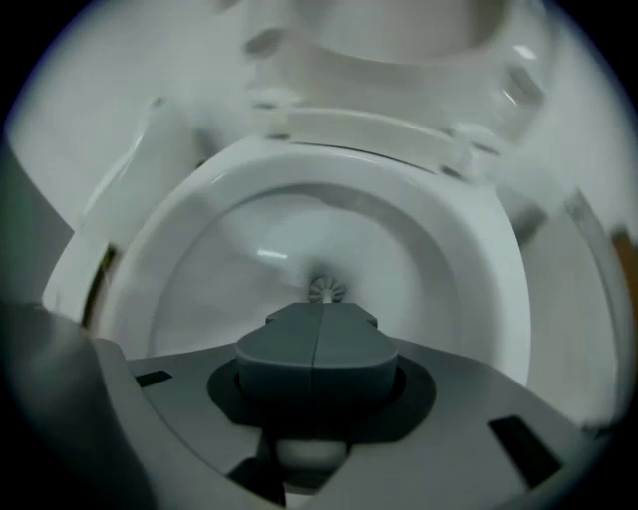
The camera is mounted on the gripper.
Is point (202,186) less than 10 inches away from where the picture was taken? (yes/no)
Answer:
Yes.
Give me the depth of point (399,178). Report lengths in inches. Tell me briefly.
Answer:
The depth of point (399,178) is 4.9 inches.
Which would the camera see as farther away: point (430,146) or point (281,168)? Tell me briefly.
Answer:
Of point (430,146) and point (281,168), the more distant from the viewpoint is point (281,168).
Please report the distance between the lens and point (406,159). Report lengths in inches. Tell me briefly.
Answer:
In this image, the depth of point (406,159) is roughly 4.8 inches.
